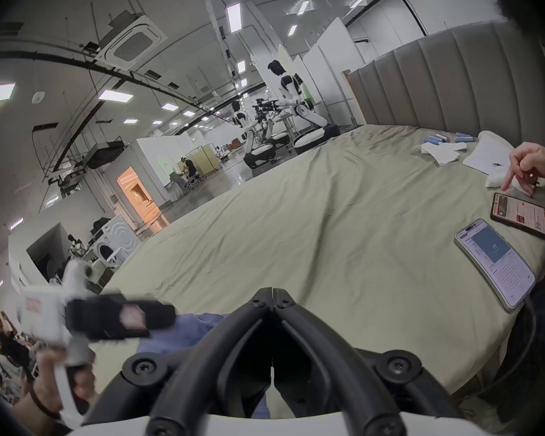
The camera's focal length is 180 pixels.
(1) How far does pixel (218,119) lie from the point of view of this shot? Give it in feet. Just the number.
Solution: 24
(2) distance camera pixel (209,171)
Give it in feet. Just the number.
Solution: 25
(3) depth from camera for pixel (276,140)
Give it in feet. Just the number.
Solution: 15
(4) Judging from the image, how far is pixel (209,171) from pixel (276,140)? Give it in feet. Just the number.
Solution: 14
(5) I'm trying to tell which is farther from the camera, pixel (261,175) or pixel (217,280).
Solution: pixel (261,175)
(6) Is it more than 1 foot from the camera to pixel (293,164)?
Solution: Yes
